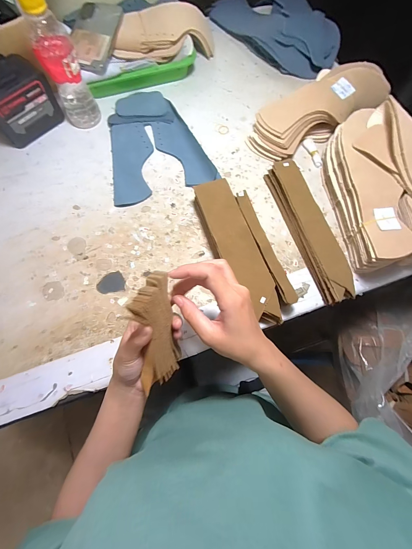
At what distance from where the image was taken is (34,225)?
16.81 inches

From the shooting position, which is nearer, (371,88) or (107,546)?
(107,546)

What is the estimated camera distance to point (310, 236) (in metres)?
0.385

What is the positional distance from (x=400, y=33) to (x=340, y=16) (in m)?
0.320

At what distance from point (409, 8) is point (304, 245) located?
5.505 ft

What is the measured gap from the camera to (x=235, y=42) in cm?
58.6

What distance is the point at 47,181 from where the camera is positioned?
1.503ft

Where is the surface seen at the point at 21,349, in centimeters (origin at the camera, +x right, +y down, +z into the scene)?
(-26.7, 10.8, 36.7)

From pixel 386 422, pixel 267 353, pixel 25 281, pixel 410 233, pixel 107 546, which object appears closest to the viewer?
pixel 107 546

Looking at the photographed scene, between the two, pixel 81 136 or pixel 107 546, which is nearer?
pixel 107 546

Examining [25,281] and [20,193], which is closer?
[25,281]

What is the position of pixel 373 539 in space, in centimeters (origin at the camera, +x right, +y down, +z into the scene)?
(10.7, 16.8, 16.1)

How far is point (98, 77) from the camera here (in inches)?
18.49

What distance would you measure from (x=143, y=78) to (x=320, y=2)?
1514 mm

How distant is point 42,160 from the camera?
47.6cm

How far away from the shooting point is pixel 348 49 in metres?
1.461

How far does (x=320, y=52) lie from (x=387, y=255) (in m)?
0.459

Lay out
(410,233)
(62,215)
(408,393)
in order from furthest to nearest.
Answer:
1. (408,393)
2. (62,215)
3. (410,233)

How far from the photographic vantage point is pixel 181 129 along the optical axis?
0.499 m

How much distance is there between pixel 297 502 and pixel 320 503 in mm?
18

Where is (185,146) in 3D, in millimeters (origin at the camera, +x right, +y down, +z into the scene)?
(-38, -245, 485)

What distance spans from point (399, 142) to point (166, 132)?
390 millimetres

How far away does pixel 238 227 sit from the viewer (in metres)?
0.384
